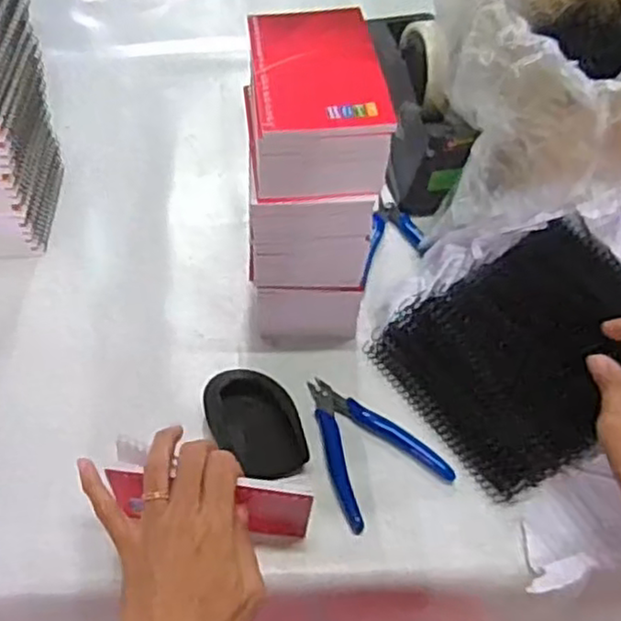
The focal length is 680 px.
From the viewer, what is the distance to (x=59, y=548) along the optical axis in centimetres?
46.1

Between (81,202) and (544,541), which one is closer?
(544,541)

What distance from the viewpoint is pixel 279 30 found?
0.477m

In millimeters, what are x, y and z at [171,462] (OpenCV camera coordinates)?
(-87, 95, 411)

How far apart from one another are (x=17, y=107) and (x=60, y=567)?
37.3cm

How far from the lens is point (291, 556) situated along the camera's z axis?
0.483m

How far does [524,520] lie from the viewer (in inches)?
19.70

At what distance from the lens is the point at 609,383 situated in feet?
1.566

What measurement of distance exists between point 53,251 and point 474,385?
1.278 feet

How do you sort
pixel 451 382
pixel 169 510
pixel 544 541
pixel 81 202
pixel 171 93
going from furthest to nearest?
1. pixel 171 93
2. pixel 81 202
3. pixel 451 382
4. pixel 544 541
5. pixel 169 510

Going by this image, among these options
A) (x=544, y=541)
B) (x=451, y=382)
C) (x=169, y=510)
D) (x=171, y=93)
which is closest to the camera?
(x=169, y=510)

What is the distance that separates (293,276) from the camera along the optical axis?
50.4 cm

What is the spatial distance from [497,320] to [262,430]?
20.7 cm

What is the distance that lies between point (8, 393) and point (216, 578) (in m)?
0.262

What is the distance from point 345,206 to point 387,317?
141 mm

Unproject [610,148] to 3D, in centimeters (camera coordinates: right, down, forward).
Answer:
(20.4, -11.3, 52.3)

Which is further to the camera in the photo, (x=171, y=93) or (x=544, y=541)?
(x=171, y=93)

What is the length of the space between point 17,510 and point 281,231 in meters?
0.280

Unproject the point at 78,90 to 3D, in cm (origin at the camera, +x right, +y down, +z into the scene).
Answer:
(-27.5, -25.9, 77.1)

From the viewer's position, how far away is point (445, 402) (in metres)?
0.540

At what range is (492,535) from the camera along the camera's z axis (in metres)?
0.490

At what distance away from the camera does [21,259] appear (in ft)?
1.997

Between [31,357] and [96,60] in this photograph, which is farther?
[96,60]
